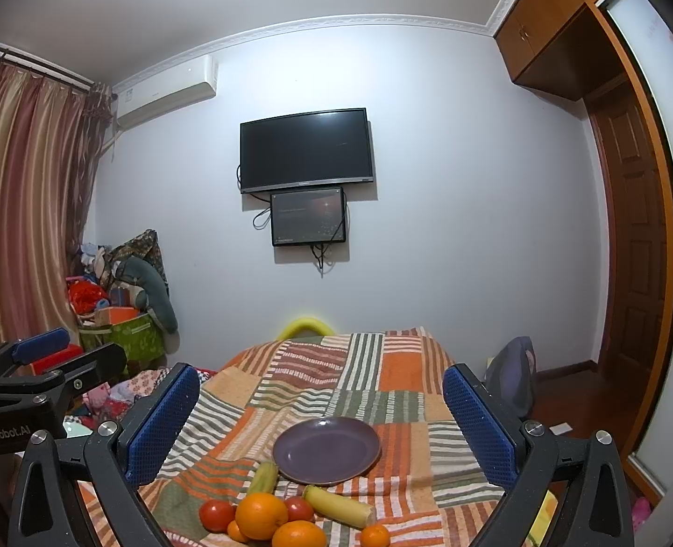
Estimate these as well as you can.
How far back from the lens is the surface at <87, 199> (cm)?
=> Estimated at 152.3 cm.
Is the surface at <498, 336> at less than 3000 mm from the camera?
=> yes
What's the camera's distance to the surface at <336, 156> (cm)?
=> Close to 145.5 cm.
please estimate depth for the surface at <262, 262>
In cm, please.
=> Its depth is about 160.5 cm.
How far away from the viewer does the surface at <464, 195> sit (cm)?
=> Depth: 149.2 cm.
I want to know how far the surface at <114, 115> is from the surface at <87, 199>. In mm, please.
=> Roughly 764 mm in a straight line.
